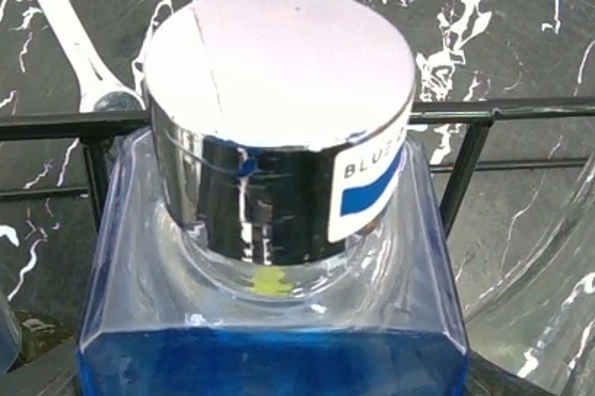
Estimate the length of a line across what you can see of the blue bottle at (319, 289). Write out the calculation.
True size: about 5.8 cm
Opposite edges: (91, 289), (455, 289)
Apparent size = 455 - 91 = 364 px
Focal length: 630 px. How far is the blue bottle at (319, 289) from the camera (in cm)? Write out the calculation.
Depth = focal length * true size / apparent size = 630 * 5.8 / 364 = 10.0 cm
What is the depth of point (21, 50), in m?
0.30
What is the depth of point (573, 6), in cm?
35.8
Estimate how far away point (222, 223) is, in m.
0.09
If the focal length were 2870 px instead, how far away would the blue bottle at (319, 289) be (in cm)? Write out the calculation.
Depth = focal length * true size / apparent size = 2870 * 5.8 / 364 = 45.7 cm
